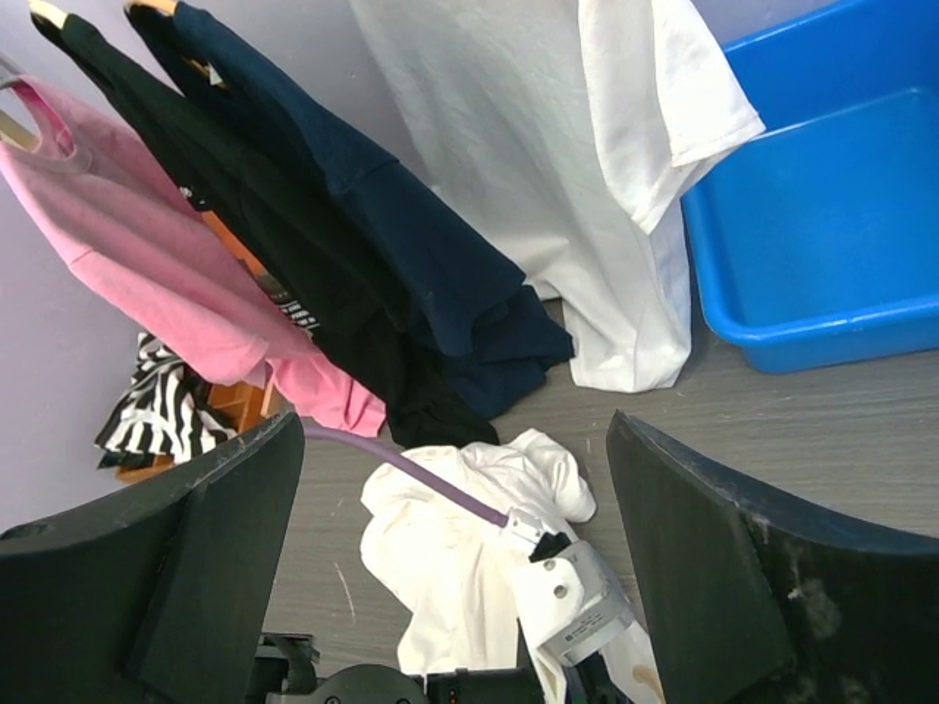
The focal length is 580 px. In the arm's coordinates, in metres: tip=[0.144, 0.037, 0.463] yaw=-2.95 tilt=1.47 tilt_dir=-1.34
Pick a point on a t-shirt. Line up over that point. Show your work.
T-shirt: at (256, 206)
Where the gripper would land: (602, 562)
Error right in the image ≈ -0.230 m
Error up in the image ≈ 0.298 m
Image right, in the arm's axes = (cos(yaw), sin(yaw)) = (cos(-2.95), sin(-2.95)) = (-0.982, -0.190)
Image up, in the arm's axes = (-sin(yaw), cos(yaw)) = (0.190, -0.982)
Move = error right · image right + error up · image up = -0.230 · (-0.982, -0.190) + 0.298 · (0.190, -0.982) = (0.282, -0.249) m
Goal = tip + move = (0.144, 0.037) + (0.282, -0.249) = (0.426, -0.212) m
Length of the move = √(0.282² + (-0.249)²) = 0.376 m
Lined up to begin with (within 0.02 m)? 0.376 ≥ 0.02, so no
